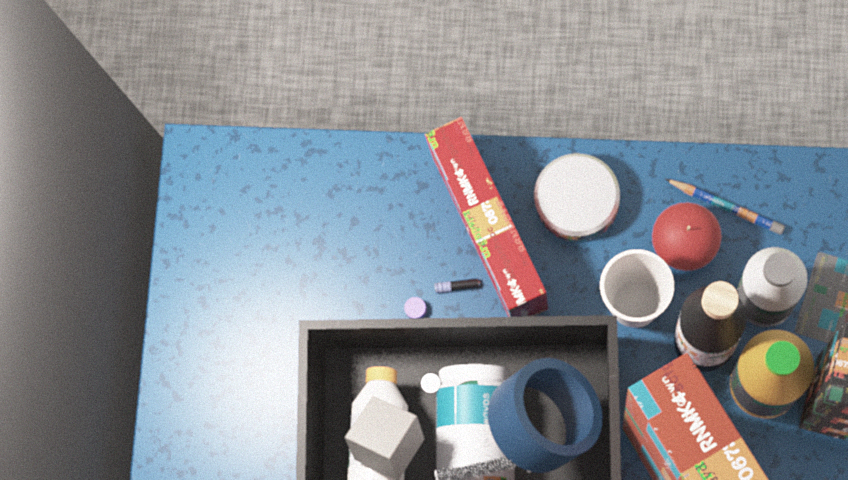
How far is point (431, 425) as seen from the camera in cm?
175.7

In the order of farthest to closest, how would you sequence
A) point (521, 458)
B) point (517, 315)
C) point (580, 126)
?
point (580, 126)
point (517, 315)
point (521, 458)

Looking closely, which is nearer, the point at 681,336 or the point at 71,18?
the point at 681,336

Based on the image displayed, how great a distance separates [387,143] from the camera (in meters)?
1.828

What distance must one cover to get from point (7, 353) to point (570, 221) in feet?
1.900

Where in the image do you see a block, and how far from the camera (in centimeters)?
[385, 437], 161.7 centimeters

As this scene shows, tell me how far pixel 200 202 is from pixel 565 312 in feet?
1.296

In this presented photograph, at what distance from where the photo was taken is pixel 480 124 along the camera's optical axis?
109.49 inches

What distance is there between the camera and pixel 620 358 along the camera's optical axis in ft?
5.764

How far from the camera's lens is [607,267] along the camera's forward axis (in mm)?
1682

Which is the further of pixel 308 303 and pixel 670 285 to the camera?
pixel 308 303

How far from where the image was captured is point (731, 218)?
1.777 metres

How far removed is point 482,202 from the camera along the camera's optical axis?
171.0 cm

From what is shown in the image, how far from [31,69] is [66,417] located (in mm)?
341

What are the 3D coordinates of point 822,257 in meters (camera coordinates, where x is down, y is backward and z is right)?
(0.017, -1.759, 0.397)

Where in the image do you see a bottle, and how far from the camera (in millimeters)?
(772, 286), 1630 millimeters

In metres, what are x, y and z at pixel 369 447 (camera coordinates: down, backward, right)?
(0.190, -1.614, -0.050)

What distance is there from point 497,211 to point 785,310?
289mm

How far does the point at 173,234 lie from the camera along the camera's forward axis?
1828 millimetres
